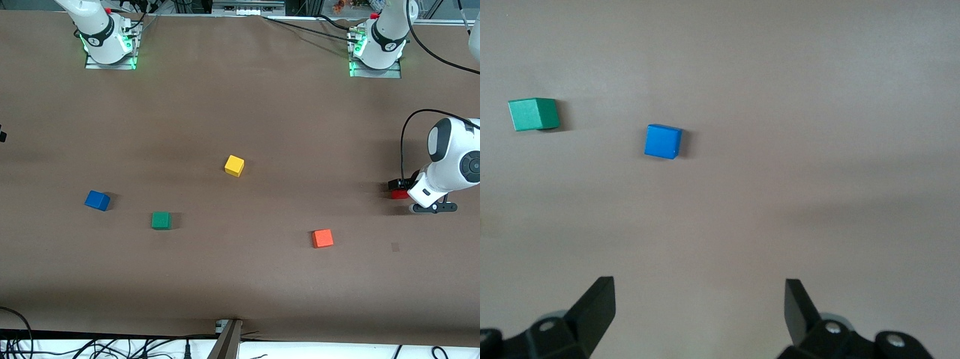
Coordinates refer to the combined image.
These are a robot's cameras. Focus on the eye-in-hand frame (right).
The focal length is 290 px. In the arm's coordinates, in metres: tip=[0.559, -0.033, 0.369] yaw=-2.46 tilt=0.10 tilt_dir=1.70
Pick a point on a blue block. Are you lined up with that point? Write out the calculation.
Blue block: at (663, 141)
Spot straight below the gripper: (724, 173)
Offset right in the picture ≈ -0.097 m
Offset up in the picture ≈ 0.062 m
Picture right, in the arm's axes = (cos(yaw), sin(yaw)) = (cos(-2.46), sin(-2.46)) = (-0.777, -0.630)
Picture up, in the arm's axes = (-sin(yaw), cos(yaw)) = (0.630, -0.777)
Move = offset right × picture right + offset up × picture up = -0.097 × (-0.777, -0.630) + 0.062 × (0.630, -0.777) = (0.114, 0.013) m
Goal = tip + move = (0.559, -0.033) + (0.114, 0.013) = (0.673, -0.020) m
Distance to move = √(0.114² + 0.013²) = 0.115 m
Lined up (within 0.02 m)? 0.115 ≥ 0.02, so no
